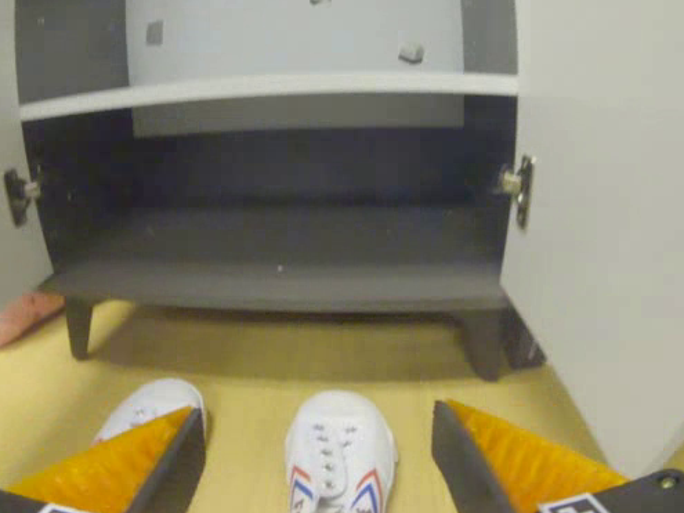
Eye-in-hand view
Is the point at 25,172 less than 31 inches out from the lens?
Yep.

Estimate the distance between the camera and the point at 67,238. (in inches) Number only.
17.3

Which one is closer to the lens, the open shoe cabinet seen at 282,253 or the point at 123,444, in this image?
point at 123,444

